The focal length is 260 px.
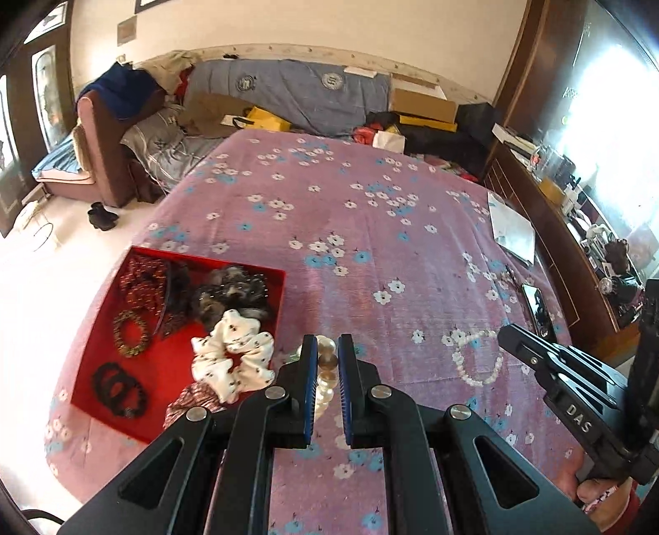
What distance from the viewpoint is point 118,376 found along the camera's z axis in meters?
0.201

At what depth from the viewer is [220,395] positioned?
194 mm

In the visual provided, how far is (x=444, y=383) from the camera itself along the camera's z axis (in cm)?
28.4

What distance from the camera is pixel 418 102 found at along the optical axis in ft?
3.413

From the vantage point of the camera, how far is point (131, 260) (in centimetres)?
27.0

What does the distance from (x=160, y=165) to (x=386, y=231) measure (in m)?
1.397

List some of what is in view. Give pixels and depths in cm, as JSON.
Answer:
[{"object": "purple flowered bedspread", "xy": [372, 231], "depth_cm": 44.0}, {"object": "white scrunchie", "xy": [235, 356], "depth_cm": 23.8}, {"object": "red box", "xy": [205, 263], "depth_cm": 30.2}]

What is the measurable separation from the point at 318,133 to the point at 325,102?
214 millimetres

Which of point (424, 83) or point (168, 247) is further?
point (424, 83)

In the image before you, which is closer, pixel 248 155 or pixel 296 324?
pixel 296 324

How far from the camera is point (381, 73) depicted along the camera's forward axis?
130.0 centimetres

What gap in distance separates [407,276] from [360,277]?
3.09 inches

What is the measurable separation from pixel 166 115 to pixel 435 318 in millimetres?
1944

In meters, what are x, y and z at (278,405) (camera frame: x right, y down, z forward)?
(-0.016, 0.044, 0.072)

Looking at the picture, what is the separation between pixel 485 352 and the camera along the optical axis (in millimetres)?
319

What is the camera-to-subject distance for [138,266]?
27.1cm

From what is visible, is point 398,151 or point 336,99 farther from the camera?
point 336,99

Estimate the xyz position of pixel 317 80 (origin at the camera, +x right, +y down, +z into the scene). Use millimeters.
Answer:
(-76, -1161, 1280)
